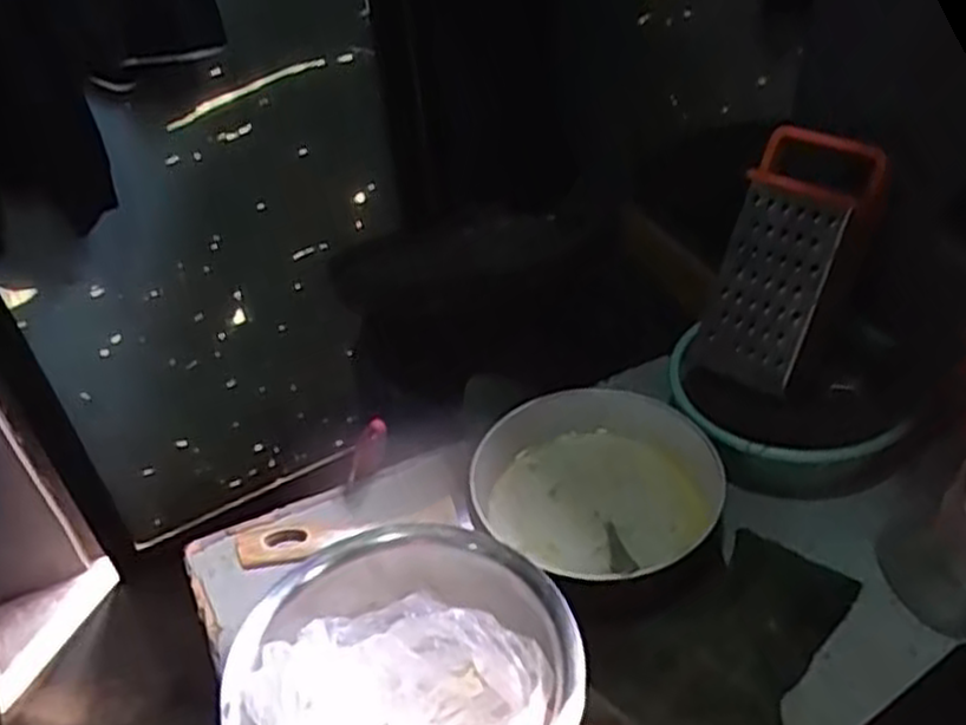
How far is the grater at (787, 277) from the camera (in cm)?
75.9
